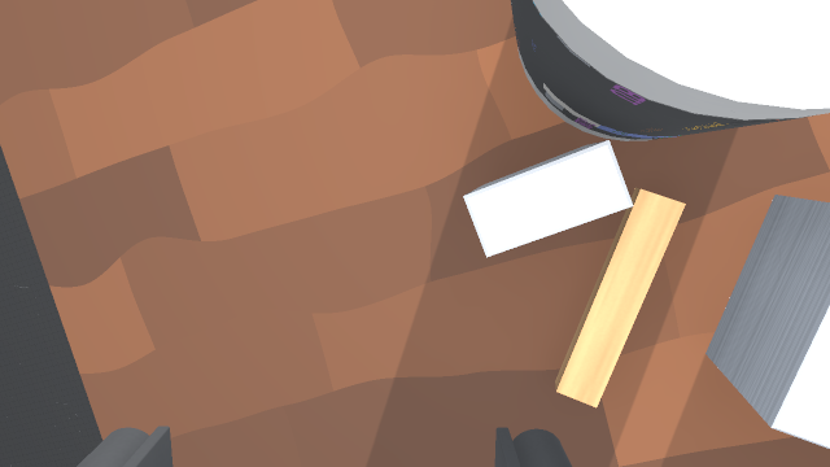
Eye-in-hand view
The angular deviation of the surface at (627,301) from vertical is 90 degrees.
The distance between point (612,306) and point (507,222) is 60 mm.
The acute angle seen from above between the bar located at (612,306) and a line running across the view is 72 degrees.
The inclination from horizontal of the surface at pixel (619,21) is 55 degrees.
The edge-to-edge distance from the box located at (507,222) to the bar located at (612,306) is 8 mm.
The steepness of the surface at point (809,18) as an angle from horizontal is 55 degrees.
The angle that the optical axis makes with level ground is 75 degrees.
